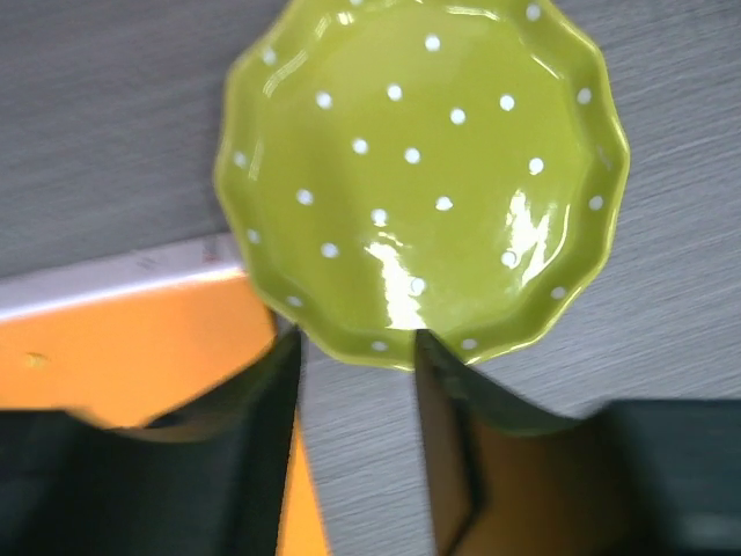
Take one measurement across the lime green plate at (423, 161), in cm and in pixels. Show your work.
Real size ≈ 19.3 cm
Edge pixels: (217, 184), (624, 184)
Size in the image = 624 - 217 = 407 px
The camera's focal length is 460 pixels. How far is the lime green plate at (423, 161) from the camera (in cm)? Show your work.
Depth = focal length * real size / size in the image = 460 * 19.3 / 407 = 21.8 cm
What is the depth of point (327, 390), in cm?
23.9
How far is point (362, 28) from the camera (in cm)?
21.6
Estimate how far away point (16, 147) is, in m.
0.22
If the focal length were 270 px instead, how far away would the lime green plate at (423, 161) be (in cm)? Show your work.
Depth = focal length * real size / size in the image = 270 * 19.3 / 407 = 12.8 cm
